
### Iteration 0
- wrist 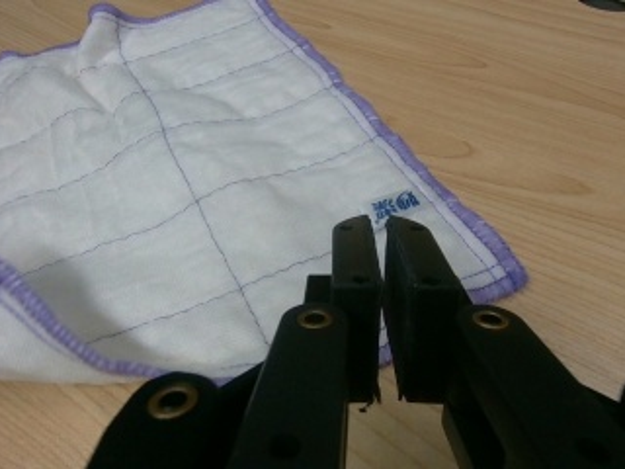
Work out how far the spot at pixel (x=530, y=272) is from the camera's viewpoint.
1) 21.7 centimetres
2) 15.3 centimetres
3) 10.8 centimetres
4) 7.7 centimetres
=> 2)

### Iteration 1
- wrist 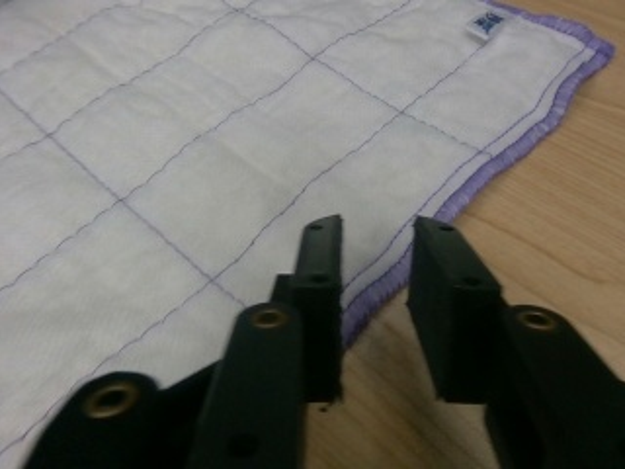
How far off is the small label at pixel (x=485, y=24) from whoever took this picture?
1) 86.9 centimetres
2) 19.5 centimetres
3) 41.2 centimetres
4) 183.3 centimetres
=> 2)

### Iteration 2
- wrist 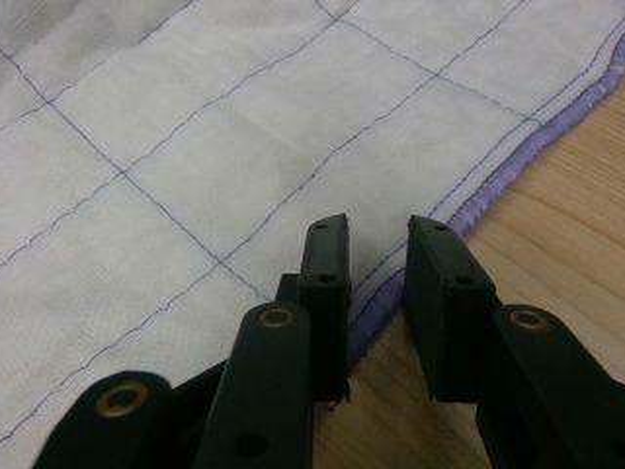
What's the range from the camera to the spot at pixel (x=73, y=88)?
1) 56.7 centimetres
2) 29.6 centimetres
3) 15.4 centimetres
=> 3)
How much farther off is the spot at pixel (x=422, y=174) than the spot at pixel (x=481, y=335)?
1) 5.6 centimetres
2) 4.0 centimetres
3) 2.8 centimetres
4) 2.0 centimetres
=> 1)

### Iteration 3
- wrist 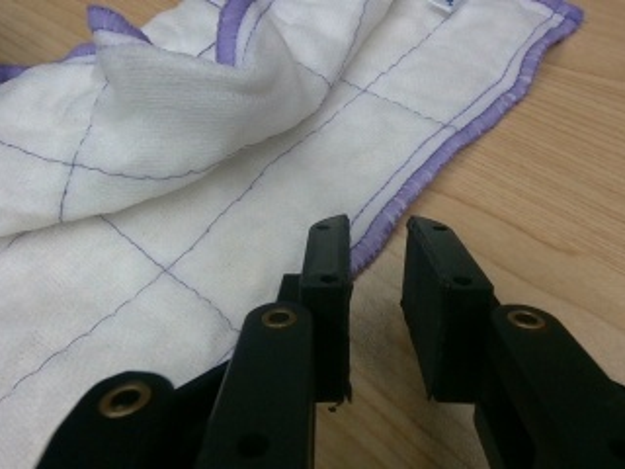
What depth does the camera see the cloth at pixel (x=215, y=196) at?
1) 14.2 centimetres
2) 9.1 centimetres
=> 1)
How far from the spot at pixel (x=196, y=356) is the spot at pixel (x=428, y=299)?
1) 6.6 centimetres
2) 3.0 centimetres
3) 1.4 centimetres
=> 1)
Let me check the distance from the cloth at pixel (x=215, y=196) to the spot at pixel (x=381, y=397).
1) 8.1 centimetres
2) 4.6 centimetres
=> 1)
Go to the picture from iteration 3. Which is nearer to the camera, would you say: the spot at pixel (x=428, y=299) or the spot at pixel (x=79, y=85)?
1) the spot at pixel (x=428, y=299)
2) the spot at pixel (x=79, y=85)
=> 1)
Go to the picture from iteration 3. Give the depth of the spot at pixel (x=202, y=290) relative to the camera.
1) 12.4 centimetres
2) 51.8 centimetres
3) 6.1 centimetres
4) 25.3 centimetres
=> 1)
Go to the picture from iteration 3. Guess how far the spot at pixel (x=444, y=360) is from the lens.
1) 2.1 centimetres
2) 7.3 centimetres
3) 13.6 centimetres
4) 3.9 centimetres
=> 2)
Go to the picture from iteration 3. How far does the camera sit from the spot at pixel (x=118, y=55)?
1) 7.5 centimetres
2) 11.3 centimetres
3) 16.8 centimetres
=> 2)
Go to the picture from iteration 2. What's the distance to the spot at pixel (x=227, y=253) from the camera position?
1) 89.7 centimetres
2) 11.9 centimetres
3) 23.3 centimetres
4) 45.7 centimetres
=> 2)
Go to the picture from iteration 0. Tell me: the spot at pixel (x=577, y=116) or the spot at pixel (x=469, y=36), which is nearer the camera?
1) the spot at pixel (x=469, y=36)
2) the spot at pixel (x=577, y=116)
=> 2)
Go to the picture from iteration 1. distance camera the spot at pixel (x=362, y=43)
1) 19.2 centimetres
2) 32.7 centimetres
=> 1)
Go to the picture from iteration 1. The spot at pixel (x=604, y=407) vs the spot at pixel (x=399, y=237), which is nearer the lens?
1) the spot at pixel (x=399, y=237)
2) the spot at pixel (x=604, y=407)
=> 2)
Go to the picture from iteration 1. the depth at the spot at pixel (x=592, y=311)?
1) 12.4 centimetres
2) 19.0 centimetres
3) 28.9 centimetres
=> 1)
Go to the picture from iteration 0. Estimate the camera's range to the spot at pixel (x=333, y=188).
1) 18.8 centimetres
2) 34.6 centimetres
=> 1)
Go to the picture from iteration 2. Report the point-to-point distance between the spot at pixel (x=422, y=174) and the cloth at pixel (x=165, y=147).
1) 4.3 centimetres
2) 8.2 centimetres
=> 2)
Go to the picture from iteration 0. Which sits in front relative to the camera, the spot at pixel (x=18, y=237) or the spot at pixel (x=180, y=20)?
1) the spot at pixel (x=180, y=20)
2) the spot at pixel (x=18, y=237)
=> 2)
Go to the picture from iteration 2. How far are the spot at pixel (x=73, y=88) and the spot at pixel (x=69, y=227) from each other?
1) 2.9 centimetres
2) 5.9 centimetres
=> 2)
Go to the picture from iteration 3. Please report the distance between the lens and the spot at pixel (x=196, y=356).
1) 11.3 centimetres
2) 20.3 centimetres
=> 1)
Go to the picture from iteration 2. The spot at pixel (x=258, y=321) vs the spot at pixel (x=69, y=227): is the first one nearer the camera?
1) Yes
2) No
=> 1)
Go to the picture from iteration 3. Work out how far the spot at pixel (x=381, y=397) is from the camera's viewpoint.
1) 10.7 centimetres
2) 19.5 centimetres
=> 1)
